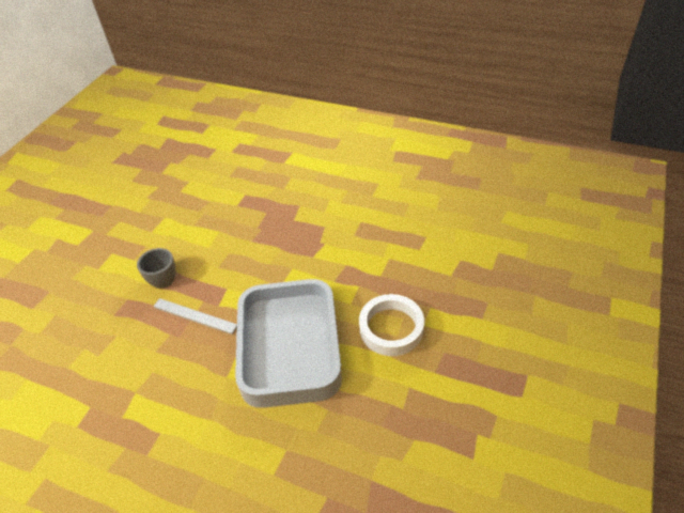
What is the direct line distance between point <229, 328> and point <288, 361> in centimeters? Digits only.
11.6
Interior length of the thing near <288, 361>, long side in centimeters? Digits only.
17.6
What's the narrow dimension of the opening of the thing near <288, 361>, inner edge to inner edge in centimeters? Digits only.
12.9
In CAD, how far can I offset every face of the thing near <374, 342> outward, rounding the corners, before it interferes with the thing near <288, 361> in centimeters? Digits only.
3.6
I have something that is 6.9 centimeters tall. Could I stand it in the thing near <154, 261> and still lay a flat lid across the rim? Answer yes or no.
no
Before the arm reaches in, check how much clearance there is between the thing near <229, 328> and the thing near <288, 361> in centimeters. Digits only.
0.7
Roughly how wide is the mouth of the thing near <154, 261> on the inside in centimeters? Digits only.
5.0
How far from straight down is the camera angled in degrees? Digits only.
42
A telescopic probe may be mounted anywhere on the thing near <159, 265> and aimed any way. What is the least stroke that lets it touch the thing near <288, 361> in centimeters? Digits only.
13.5
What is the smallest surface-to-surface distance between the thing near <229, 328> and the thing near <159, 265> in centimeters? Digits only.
2.1
